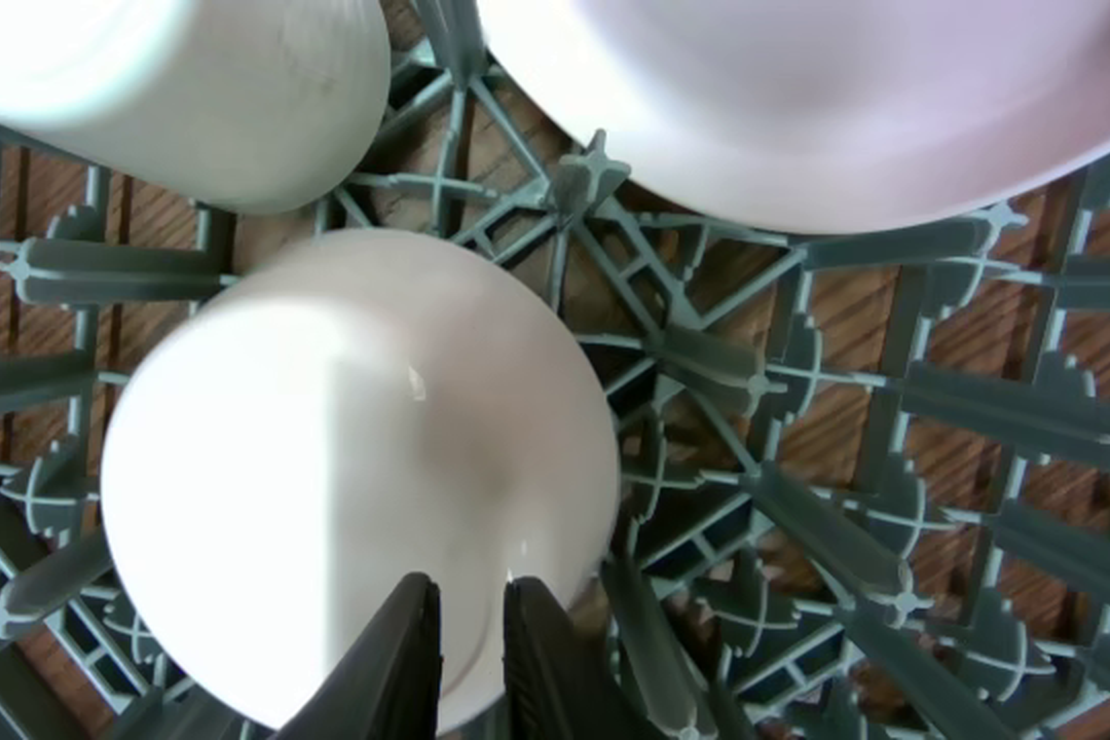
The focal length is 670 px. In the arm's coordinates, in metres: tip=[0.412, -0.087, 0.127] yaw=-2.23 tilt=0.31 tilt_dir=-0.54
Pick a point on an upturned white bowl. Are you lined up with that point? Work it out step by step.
Upturned white bowl: at (352, 451)
Where the gripper would land: (484, 432)
Error right in the image ~ -0.019 m
Error up in the image ~ 0.020 m (as if seen from straight overhead; perspective puts the point's pixel below the landing spot)
Image right, in the arm's axes = (cos(yaw), sin(yaw)) = (cos(-2.23), sin(-2.23)) = (-0.612, -0.790)
Image up, in the arm's axes = (-sin(yaw), cos(yaw)) = (0.790, -0.612)
Move = error right * image right + error up * image up = -0.019 * (-0.612, -0.790) + 0.020 * (0.790, -0.612) = (0.027, 0.003) m
Goal = tip + move = (0.412, -0.087) + (0.027, 0.003) = (0.439, -0.084) m
Length of the move = sqrt(0.027**2 + 0.003**2) = 0.027 m
Lined up (within 0.02 m)? 0.027 >= 0.02, so no
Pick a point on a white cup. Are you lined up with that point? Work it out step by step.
White cup: at (126, 83)
Where the gripper would land: (484, 432)
Error right in the image ~ -0.053 m
Error up in the image ~ 0.077 m
Image right, in the arm's axes = (cos(yaw), sin(yaw)) = (cos(-2.23), sin(-2.23)) = (-0.612, -0.790)
Image up, in the arm's axes = (-sin(yaw), cos(yaw)) = (0.790, -0.612)
Move = error right * image right + error up * image up = -0.053 * (-0.612, -0.790) + 0.077 * (0.790, -0.612) = (0.093, -0.005) m
Goal = tip + move = (0.412, -0.087) + (0.093, -0.005) = (0.505, -0.092) m
Length of the move = sqrt(0.093**2 + (-0.005)**2) = 0.093 m
Lined up (within 0.02 m)? 0.093 >= 0.02, so no
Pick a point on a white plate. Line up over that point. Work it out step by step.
White plate: at (784, 103)
Where the gripper would land: (484, 432)
Error right in the image ~ 0.085 m
Error up in the image ~ 0.099 m
Image right, in the arm's axes = (cos(yaw), sin(yaw)) = (cos(-2.23), sin(-2.23)) = (-0.612, -0.790)
Image up, in the arm's axes = (-sin(yaw), cos(yaw)) = (0.790, -0.612)
Move = error right * image right + error up * image up = 0.085 * (-0.612, -0.790) + 0.099 * (0.790, -0.612) = (0.026, -0.128) m
Goal = tip + move = (0.412, -0.087) + (0.026, -0.128) = (0.438, -0.215) m
Length of the move = sqrt(0.026**2 + (-0.128)**2) = 0.131 m
Lined up already (within 0.02 m)? 0.131 >= 0.02, so no
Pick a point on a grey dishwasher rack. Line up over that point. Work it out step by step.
Grey dishwasher rack: at (969, 514)
Where the gripper would land: (484, 432)
Error right in the image ~ 0.152 m
Error up in the image ~ -0.024 m
Image right, in the arm's axes = (cos(yaw), sin(yaw)) = (cos(-2.23), sin(-2.23)) = (-0.612, -0.790)
Image up, in the arm's axes = (-sin(yaw), cos(yaw)) = (0.790, -0.612)
Move = error right * image right + error up * image up = 0.152 * (-0.612, -0.790) + (-0.024) * (0.790, -0.612) = (-0.112, -0.105) m
Goal = tip + move = (0.412, -0.087) + (-0.112, -0.105) = (0.300, -0.192) m
Length of the move = sqrt((-0.112)**2 + (-0.105)**2) = 0.154 m
Lined up already (within 0.02 m)? 0.154 >= 0.02, so no
